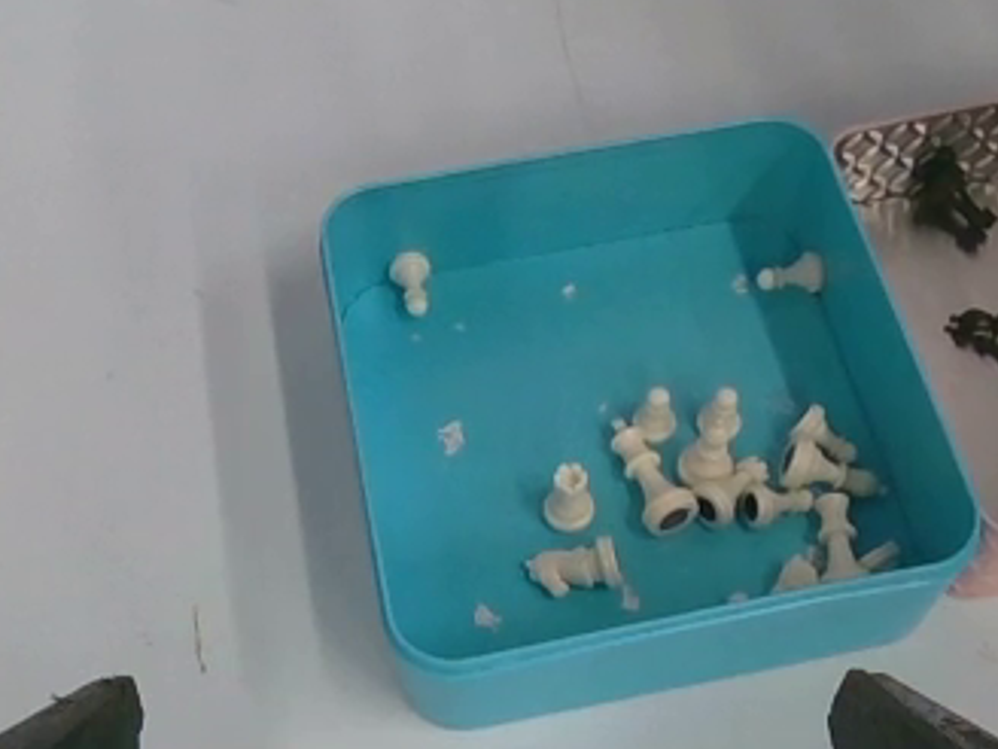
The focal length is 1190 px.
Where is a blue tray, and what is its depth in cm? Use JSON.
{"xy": [591, 272], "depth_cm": 46.6}
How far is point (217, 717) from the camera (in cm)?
39.6
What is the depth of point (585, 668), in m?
0.360
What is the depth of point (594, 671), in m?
0.364
